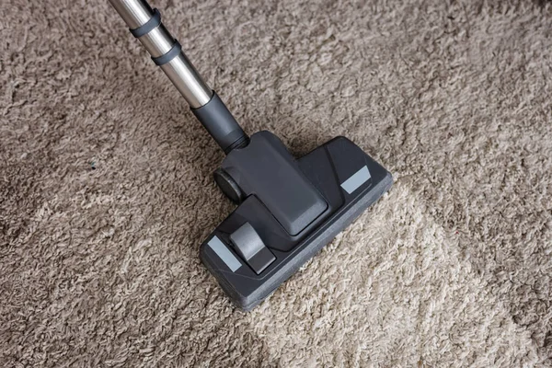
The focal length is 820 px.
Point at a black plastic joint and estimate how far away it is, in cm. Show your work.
Pixel: (221, 124)
Opposite edges: (205, 104), (239, 146)
Size in the image = √((239 − 205)² + (146 − 104)²) = 54 px
True size ≈ 7.2 cm
Depth = focal length × true size / size in the image = 820 × 7.2 / 54 = 109.3 cm
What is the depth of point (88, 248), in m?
1.125
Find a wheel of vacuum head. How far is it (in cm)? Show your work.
Pixel: (228, 186)
Opposite edges: (215, 170), (241, 201)
Size in the image = √((241 − 215)² + (201 − 170)²) = 40 px
True size ≈ 5.4 cm
Depth = focal length × true size / size in the image = 820 × 5.4 / 40 = 110.7 cm
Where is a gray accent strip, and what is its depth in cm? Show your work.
Pixel: (224, 254)
Opposite edges: (211, 239), (237, 268)
Size in the image = √((237 − 211)² + (268 − 239)²) = 39 px
True size ≈ 5.0 cm
Depth = focal length × true size / size in the image = 820 × 5.0 / 39 = 105.1 cm
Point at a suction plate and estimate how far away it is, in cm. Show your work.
Pixel: (282, 231)
Opposite edges: (216, 277), (362, 150)
Size in the image = √((362 − 216)² + (277 − 150)²) = 194 px
True size ≈ 24.9 cm
Depth = focal length × true size / size in the image = 820 × 24.9 / 194 = 105.2 cm
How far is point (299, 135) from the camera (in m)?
1.188
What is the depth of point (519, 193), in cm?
114.9
